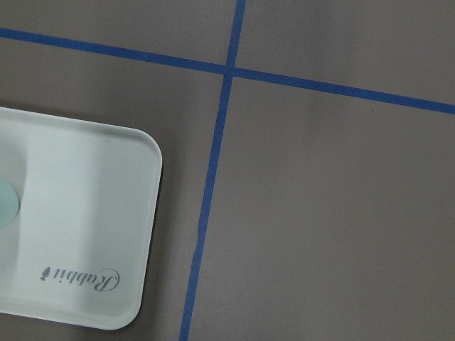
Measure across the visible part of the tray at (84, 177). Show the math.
Real span ≈ 22.6 cm
Edges: (52, 320), (83, 121)
Span in pixels = √((83 - 52)² + (320 - 121)²) = 201 px
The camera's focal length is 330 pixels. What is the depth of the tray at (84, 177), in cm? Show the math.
Depth = focal length · real span / span in pixels = 330 · 22.6 / 201 = 37.1 cm
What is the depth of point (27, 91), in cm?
36.2
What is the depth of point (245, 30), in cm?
36.0
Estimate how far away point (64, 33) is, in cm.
35.9
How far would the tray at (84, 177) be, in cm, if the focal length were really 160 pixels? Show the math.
Depth = focal length · real span / span in pixels = 160 · 22.6 / 201 = 18.0 cm
